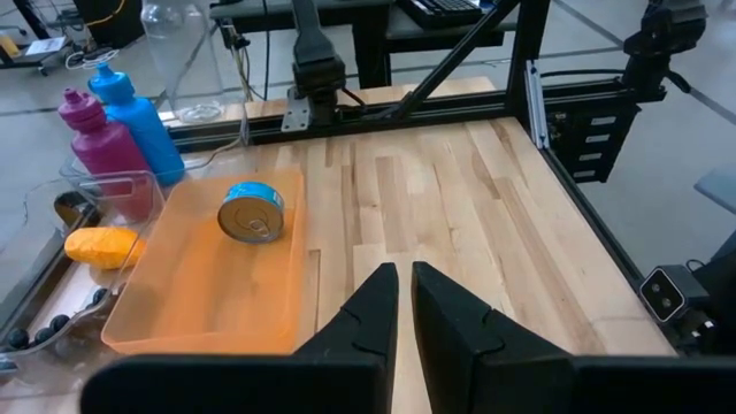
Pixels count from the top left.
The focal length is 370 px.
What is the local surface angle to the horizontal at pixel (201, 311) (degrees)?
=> 2 degrees
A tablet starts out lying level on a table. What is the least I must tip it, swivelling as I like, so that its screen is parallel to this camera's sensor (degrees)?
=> 47 degrees
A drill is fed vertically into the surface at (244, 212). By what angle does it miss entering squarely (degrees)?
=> 88 degrees
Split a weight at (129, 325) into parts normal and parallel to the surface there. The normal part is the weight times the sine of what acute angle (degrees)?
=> 1 degree
